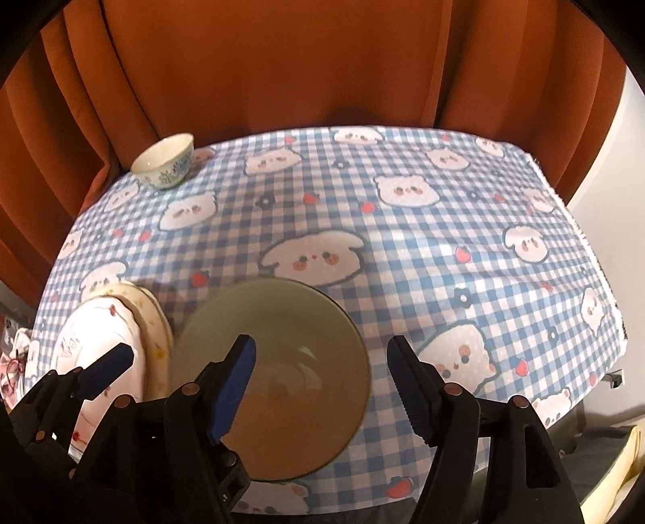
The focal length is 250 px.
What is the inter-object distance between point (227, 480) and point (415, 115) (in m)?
0.589

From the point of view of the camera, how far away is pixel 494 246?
11.29 inches

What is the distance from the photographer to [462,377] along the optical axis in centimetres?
20.1

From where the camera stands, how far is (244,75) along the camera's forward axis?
12.60 inches

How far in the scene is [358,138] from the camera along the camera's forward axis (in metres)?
0.428

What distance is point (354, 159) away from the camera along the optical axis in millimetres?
386

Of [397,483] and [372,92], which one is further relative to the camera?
[372,92]

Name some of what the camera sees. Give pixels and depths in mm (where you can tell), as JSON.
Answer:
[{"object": "counter", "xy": [423, 250], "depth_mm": 282}, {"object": "small bowl", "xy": [165, 165], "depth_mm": 298}, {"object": "green bowl", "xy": [282, 363]}]

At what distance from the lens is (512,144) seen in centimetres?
45.4

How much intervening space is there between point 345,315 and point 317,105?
443 mm

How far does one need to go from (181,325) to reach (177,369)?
118 mm

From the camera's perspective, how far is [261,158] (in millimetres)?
396

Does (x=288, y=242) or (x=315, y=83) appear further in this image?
(x=315, y=83)

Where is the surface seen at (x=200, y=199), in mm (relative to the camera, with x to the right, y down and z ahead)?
(-188, -121, 342)

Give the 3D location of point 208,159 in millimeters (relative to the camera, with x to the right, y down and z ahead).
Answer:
(-218, -226, 408)

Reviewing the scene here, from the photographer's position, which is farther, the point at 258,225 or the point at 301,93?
the point at 301,93

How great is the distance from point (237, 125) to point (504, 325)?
0.560m

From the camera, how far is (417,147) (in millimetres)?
418
